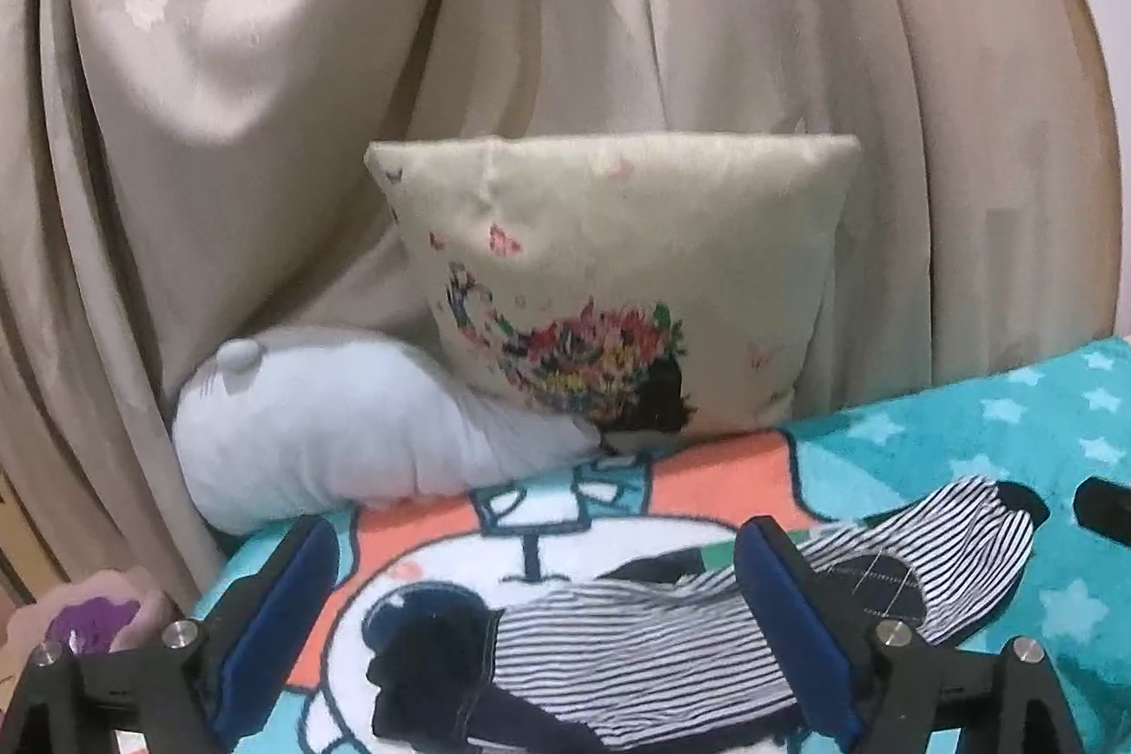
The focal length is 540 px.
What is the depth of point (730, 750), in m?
0.217
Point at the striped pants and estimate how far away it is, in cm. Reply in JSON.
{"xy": [627, 645], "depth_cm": 30.2}
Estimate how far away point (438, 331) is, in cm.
52.3
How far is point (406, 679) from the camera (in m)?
0.298
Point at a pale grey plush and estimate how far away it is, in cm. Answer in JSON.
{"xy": [333, 428], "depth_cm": 45.3}
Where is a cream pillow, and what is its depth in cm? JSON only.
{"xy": [611, 272], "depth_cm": 37.9}
